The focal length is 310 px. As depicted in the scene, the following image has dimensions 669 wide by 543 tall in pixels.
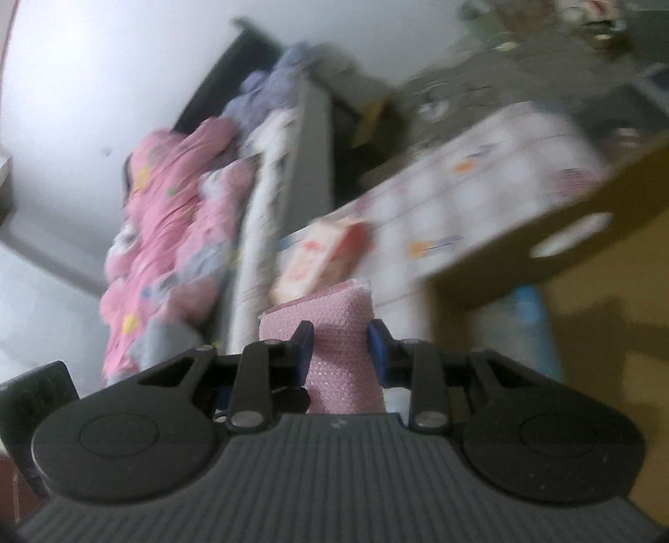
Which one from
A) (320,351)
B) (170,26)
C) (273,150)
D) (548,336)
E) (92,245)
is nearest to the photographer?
(320,351)

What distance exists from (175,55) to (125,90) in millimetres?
502

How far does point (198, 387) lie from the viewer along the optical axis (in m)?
0.068

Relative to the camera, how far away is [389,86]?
1.566 meters

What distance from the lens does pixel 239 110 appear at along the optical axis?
1484mm

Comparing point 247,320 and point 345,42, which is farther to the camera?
point 345,42

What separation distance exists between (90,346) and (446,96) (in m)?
3.427

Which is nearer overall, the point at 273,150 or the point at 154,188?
the point at 273,150

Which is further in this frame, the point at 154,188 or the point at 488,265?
the point at 154,188

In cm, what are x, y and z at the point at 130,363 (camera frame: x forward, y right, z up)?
(94.2, -79.0, -38.5)

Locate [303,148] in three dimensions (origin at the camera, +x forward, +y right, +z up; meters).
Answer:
(1.065, -0.134, 0.402)

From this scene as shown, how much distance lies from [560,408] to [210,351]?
0.094 meters

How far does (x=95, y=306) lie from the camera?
8.002 ft

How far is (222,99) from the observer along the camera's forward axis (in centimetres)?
156.1

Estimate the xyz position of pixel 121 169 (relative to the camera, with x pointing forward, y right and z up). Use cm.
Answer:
(207.2, -183.6, 76.0)

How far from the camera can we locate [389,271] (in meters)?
0.450

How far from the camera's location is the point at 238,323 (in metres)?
0.584

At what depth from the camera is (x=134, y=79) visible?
1463mm

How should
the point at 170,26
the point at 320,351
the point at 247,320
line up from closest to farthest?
the point at 320,351 → the point at 247,320 → the point at 170,26

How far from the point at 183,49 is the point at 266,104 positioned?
80.8cm

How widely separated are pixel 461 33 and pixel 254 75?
1127 millimetres

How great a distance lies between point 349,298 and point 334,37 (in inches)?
66.55

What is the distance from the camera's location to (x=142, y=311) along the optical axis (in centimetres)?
116.0
